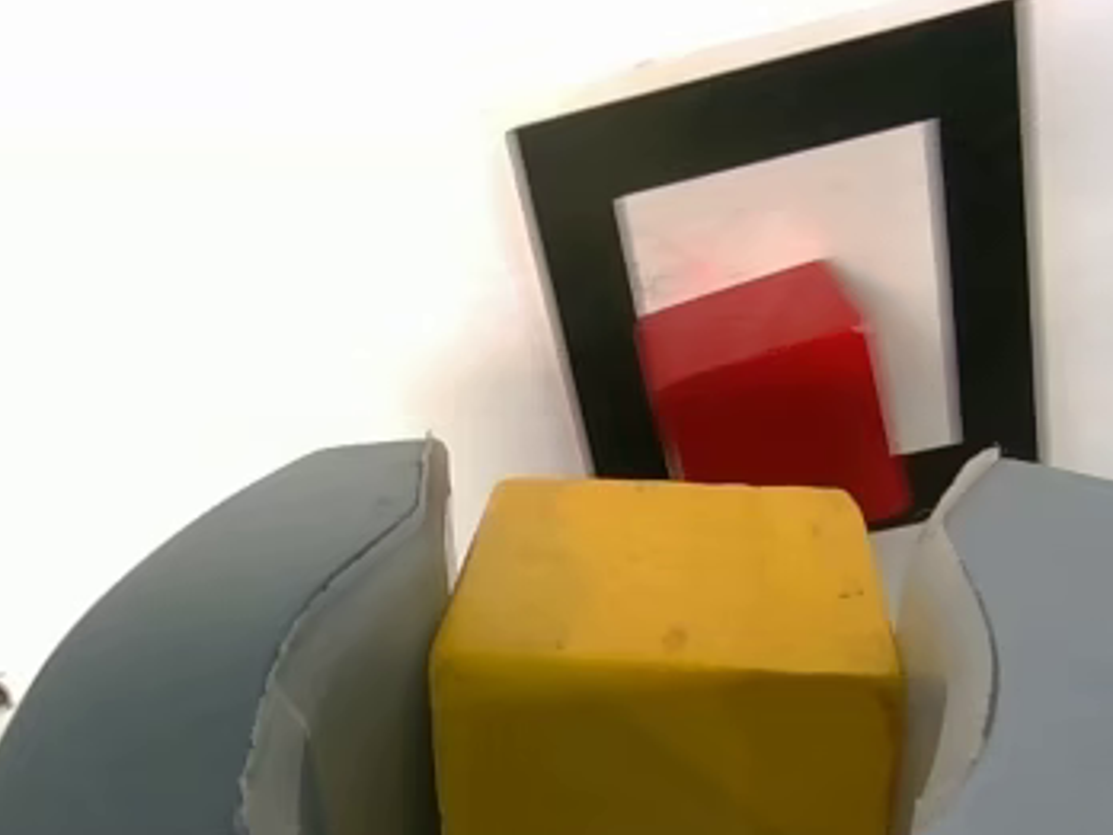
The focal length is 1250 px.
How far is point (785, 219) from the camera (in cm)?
25.1
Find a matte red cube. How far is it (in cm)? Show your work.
Pixel: (762, 385)
Edge pixels: (666, 442), (878, 383)
Span in pixels = sqrt((878 - 666)^2 + (442 - 383)^2) = 220 px
Actual span ≈ 4.0 cm
Depth = focal length * actual span / span in pixels = 1250 * 4.0 / 220 = 22.7 cm
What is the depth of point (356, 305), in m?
0.267
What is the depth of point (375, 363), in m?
0.273
